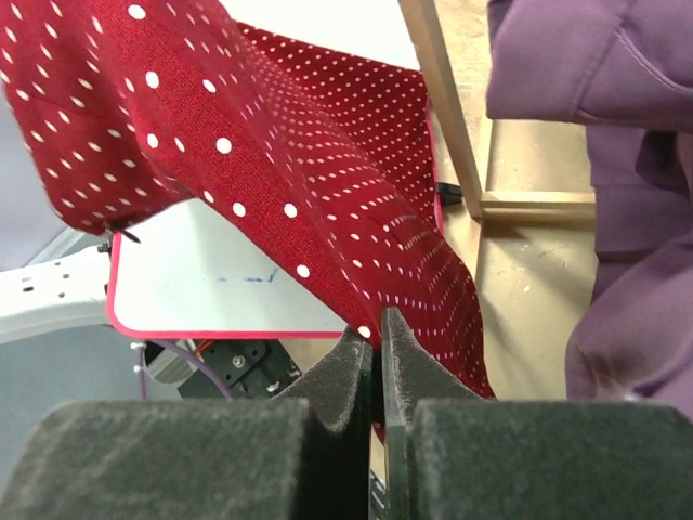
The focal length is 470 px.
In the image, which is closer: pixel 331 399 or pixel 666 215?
pixel 331 399

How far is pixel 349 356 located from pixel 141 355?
555 millimetres

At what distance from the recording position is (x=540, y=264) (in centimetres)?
45.2

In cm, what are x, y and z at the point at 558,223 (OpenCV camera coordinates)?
(21.4, -3.7, 45.9)

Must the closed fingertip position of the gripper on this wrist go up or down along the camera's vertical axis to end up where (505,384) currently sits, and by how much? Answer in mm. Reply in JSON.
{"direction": "down", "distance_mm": 99}

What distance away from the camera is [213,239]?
0.408 m

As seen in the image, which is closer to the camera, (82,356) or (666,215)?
(666,215)

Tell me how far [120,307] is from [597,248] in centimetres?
40.3

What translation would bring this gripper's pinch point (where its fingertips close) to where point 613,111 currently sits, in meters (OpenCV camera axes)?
(0.083, -0.070, 0.008)

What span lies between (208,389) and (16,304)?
20.5cm

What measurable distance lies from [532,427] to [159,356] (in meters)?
0.590

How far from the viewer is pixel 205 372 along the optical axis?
1.751 ft

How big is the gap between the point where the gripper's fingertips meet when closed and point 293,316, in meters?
0.265

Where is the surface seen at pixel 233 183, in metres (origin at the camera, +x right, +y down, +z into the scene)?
(-0.031, -0.021, 0.135)

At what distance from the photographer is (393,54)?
536 millimetres

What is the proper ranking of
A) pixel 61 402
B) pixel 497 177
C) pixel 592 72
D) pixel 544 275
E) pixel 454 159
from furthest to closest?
pixel 61 402 > pixel 497 177 > pixel 544 275 > pixel 454 159 > pixel 592 72

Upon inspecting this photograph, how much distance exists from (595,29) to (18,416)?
2.466 feet

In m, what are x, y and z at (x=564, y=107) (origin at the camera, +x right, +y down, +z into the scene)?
(0.083, -0.058, 0.173)

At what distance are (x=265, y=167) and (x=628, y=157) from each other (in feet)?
1.429

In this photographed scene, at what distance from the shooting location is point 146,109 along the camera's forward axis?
0.450ft

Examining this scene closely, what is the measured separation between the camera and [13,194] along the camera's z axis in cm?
66.1

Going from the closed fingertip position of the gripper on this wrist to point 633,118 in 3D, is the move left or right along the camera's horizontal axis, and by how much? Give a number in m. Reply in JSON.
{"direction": "right", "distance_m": 0.089}

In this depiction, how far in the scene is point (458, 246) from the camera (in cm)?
48.4

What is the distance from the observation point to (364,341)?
0.113m

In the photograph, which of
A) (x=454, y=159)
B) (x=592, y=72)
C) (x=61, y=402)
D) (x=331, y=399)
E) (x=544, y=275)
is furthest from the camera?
(x=61, y=402)

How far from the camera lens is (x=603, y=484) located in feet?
0.096

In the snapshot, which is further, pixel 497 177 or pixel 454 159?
pixel 497 177
